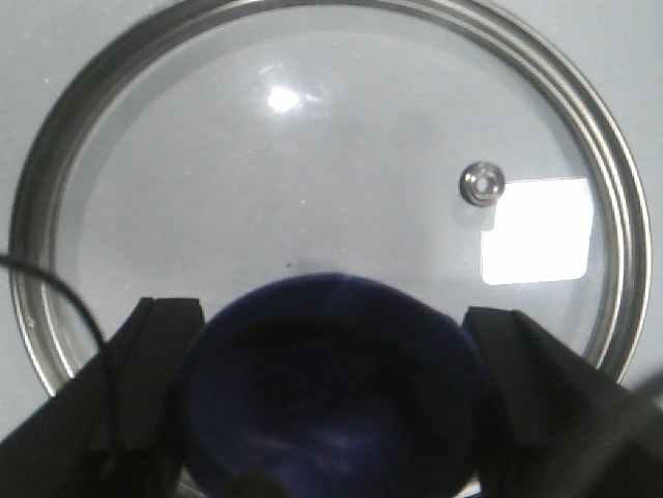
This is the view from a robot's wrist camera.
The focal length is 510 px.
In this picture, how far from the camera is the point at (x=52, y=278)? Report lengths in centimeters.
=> 14.2 cm.
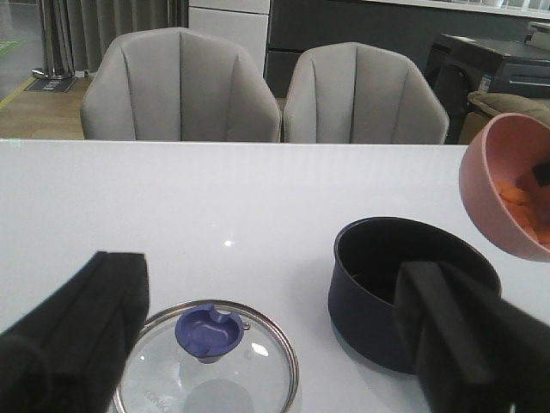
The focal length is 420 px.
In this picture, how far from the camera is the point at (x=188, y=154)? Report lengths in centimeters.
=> 82.5 cm.
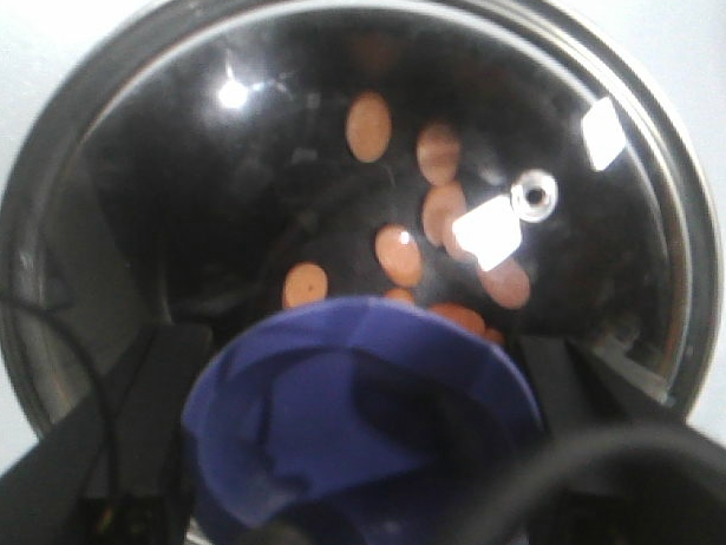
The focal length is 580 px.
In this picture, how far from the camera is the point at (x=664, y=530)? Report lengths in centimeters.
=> 6.5 cm.
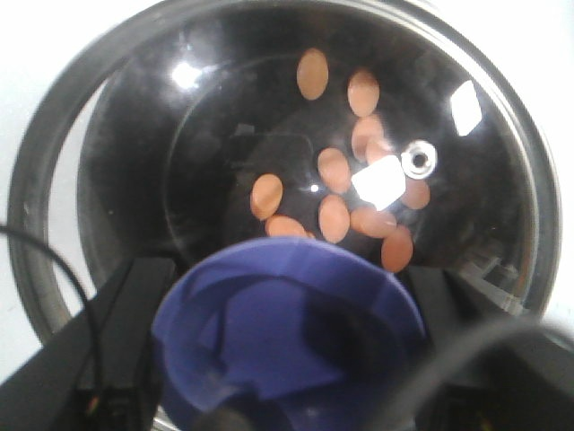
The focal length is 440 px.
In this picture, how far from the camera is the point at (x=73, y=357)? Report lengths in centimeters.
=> 7.2 cm.
